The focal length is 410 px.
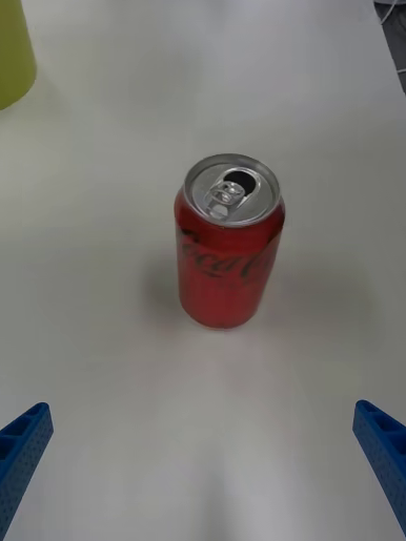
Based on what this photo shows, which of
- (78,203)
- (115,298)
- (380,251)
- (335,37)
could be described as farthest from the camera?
(335,37)

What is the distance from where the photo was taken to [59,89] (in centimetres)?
48.4

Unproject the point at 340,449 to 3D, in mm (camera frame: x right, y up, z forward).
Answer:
(92, -120, 269)

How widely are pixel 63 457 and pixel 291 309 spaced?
0.649 ft

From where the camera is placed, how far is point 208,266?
245 millimetres

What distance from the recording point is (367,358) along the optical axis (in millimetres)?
305

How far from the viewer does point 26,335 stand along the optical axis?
1.027ft

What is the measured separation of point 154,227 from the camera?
373mm

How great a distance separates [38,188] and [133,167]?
92 millimetres

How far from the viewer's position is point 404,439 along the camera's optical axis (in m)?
0.122

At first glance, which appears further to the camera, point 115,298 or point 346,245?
point 346,245

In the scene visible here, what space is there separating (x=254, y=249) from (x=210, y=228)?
2.7 centimetres

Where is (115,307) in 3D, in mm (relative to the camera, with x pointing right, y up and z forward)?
(-70, -29, 327)

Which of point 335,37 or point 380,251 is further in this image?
point 335,37

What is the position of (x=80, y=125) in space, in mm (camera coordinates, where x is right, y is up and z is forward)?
(-130, 154, 449)

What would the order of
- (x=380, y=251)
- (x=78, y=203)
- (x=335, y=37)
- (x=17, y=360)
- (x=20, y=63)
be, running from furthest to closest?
(x=335, y=37) → (x=20, y=63) → (x=78, y=203) → (x=380, y=251) → (x=17, y=360)

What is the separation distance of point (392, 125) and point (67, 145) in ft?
1.144

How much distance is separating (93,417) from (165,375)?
5.7cm

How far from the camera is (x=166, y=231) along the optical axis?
0.370 metres

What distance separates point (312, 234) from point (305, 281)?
51mm

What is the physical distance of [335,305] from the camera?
0.331 meters

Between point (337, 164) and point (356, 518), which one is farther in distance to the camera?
point (337, 164)

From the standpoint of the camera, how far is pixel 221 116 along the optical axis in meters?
0.461
